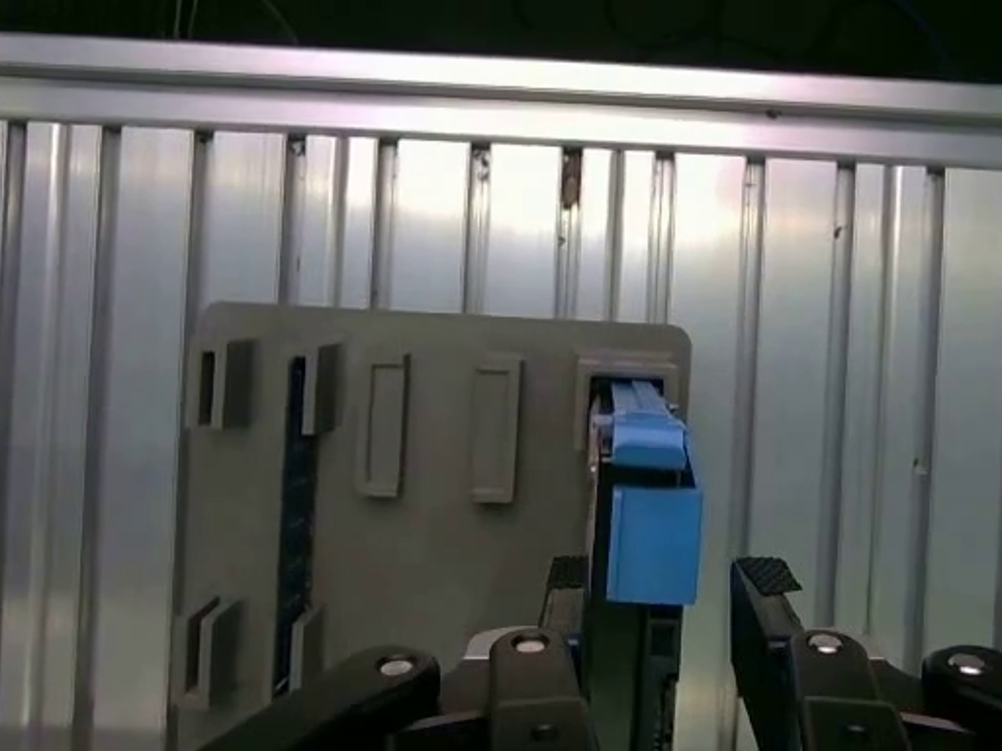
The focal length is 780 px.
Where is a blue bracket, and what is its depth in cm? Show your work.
Location: (658, 521)
Edge pixels: (613, 492), (701, 494)
Span in pixels = sqrt((701 - 613)^2 + (494 - 492)^2) = 88 px
True span: about 2.0 cm
Distance from the camera = focal length * true span / span in pixels = 780 * 2.0 / 88 = 17.7 cm
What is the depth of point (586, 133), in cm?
33.8
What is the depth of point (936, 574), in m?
0.34
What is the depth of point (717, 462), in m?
0.34
